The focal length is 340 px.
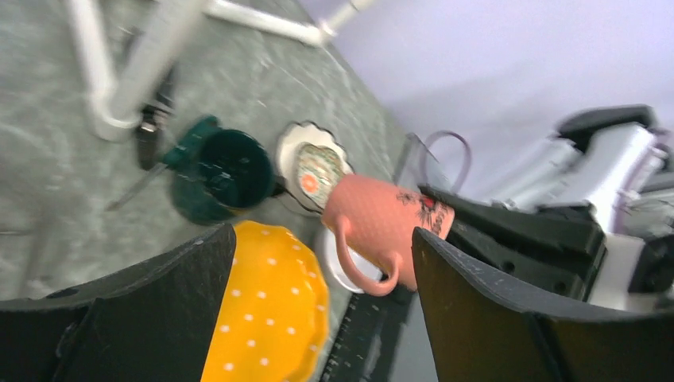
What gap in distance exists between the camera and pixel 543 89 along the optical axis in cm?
62.6

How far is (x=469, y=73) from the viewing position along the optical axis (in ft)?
2.14

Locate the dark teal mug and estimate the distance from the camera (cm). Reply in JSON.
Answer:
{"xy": [227, 171], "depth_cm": 40.8}

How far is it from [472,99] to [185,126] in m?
0.54

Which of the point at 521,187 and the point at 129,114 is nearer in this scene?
the point at 129,114

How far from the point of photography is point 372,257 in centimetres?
24.1

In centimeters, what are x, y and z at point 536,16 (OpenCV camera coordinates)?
(32.7, -28.7, 55.2)

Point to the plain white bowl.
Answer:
(338, 267)

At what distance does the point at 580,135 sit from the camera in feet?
1.63

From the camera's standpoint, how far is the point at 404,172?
716mm

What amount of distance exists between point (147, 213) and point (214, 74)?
21.6cm

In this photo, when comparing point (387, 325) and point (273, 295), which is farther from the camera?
point (387, 325)

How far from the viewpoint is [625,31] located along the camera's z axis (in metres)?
0.53

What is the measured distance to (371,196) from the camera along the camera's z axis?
0.25 meters

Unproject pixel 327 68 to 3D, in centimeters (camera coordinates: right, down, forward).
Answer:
(-1.7, -23.4, 64.7)

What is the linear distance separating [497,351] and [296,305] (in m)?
0.37

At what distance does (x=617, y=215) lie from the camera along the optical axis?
1.266ft

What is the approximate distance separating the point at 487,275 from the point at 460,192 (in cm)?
81.5

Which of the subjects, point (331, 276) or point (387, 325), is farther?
point (387, 325)
